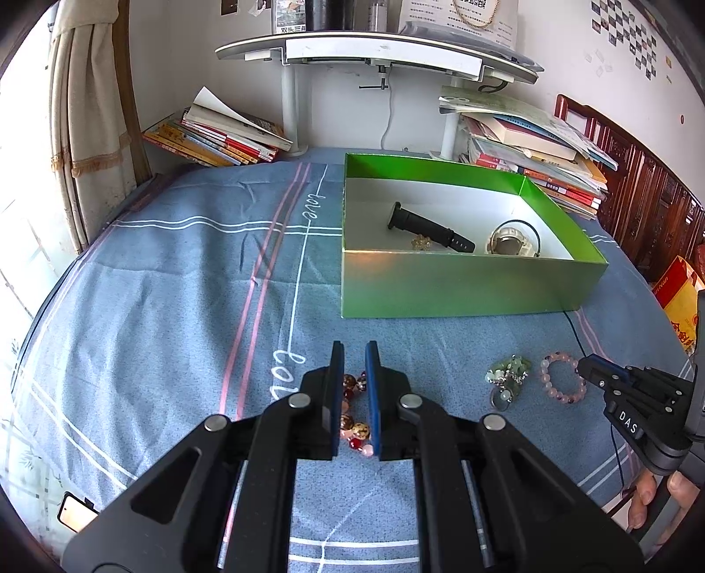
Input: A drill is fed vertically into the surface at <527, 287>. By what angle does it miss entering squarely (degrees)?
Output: 90 degrees
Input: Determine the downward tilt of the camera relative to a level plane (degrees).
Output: 47 degrees
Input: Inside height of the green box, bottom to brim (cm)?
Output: 7 cm
